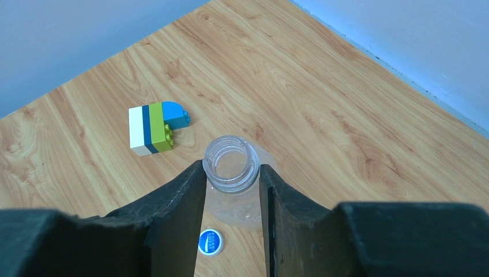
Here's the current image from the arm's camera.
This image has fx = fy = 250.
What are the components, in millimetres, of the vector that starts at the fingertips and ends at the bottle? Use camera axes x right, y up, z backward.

(2, 6, -2)

